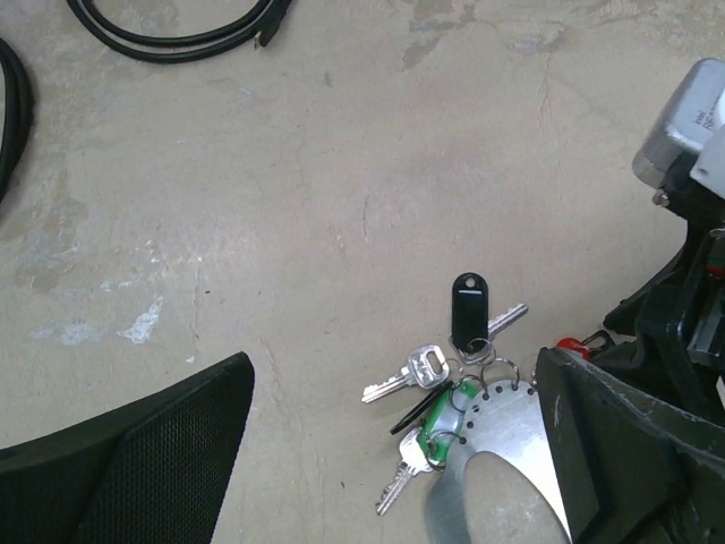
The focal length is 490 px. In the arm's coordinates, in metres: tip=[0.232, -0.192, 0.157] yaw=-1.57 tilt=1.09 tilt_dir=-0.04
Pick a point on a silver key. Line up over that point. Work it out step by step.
Silver key: at (418, 374)
Going straight down, the gripper lands at: (393, 378)
Error right in the image ≈ 0.014 m
Error up in the image ≈ 0.002 m
Image right, in the arm's axes = (cos(yaw), sin(yaw)) = (cos(-1.57), sin(-1.57)) = (0.001, -1.000)
Image up, in the arm's axes = (-sin(yaw), cos(yaw)) = (1.000, 0.001)
Move = error right * image right + error up * image up = 0.014 * (0.001, -1.000) + 0.002 * (1.000, 0.001) = (0.002, -0.014) m
Target = tip + move = (0.232, -0.192) + (0.002, -0.014) = (0.234, -0.206) m
Length of the move = sqrt(0.002^2 + (-0.014)^2) = 0.014 m
Lined up before moving (within 0.02 m)? 0.014 < 0.02, so yes
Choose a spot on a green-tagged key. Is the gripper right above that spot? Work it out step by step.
Green-tagged key: at (445, 419)
Going straight down, the gripper lands at: (393, 378)
Error right in the image ≈ 0.030 m
Error up in the image ≈ -0.024 m
Image right, in the arm's axes = (cos(yaw), sin(yaw)) = (cos(-1.57), sin(-1.57)) = (0.001, -1.000)
Image up, in the arm's axes = (-sin(yaw), cos(yaw)) = (1.000, 0.001)
Move = error right * image right + error up * image up = 0.030 * (0.001, -1.000) + (-0.024) * (1.000, 0.001) = (-0.024, -0.030) m
Target = tip + move = (0.232, -0.192) + (-0.024, -0.030) = (0.208, -0.222) m
Length of the move = sqrt((-0.024)^2 + (-0.030)^2) = 0.038 m
Lined up (within 0.02 m)? 0.038 >= 0.02, so no
